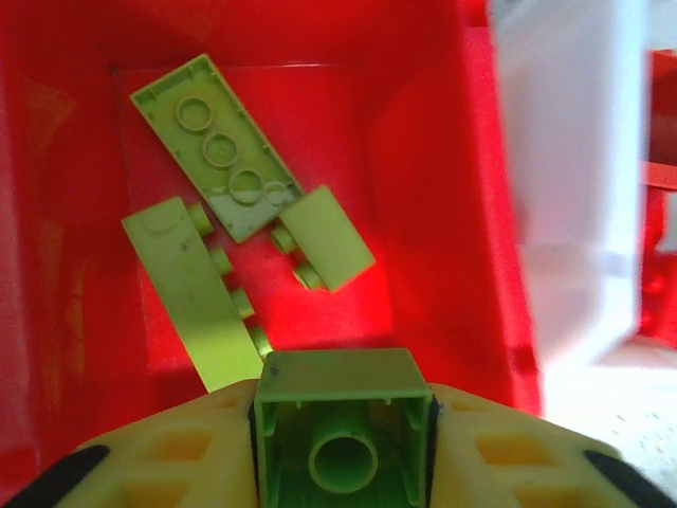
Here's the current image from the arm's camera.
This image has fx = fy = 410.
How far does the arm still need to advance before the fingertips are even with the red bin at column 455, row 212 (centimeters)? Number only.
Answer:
4.3
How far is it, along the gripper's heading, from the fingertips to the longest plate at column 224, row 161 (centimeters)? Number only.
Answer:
8.2
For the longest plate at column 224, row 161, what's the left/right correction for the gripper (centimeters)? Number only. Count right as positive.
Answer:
-4.5
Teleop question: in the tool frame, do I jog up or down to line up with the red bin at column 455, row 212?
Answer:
up
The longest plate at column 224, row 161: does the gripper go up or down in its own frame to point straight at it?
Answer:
up
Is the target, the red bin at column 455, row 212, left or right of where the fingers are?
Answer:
right
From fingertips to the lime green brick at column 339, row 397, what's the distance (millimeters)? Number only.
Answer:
19
